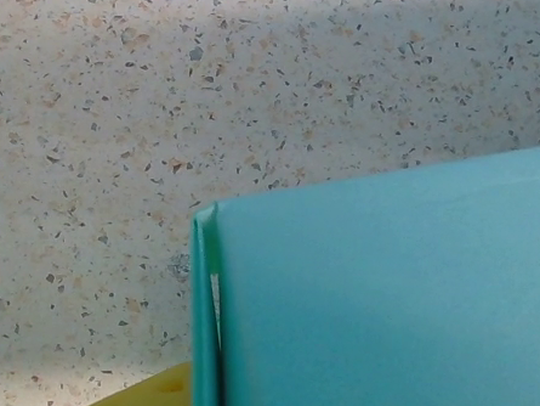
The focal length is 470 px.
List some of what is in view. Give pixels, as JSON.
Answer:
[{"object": "upright blue sheet", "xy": [409, 339]}]

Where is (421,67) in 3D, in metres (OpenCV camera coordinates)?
(0.053, -0.047, 0.172)

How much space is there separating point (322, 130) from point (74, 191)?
0.083m

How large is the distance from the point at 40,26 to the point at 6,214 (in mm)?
63

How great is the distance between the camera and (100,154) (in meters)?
0.148

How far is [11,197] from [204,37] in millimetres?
82

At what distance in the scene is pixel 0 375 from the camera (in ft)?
0.432

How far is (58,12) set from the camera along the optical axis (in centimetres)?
15.3

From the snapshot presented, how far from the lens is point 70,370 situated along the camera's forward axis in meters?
0.136

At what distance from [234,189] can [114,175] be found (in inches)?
1.52

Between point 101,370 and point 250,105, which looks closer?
point 101,370

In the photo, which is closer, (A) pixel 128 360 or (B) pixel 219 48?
(A) pixel 128 360

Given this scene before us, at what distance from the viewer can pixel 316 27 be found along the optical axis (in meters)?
0.167

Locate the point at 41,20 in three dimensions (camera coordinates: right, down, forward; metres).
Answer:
(-0.076, -0.061, 0.151)

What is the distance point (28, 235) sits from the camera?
0.140 meters

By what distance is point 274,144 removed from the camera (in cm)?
15.8

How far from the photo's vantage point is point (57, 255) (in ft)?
0.460
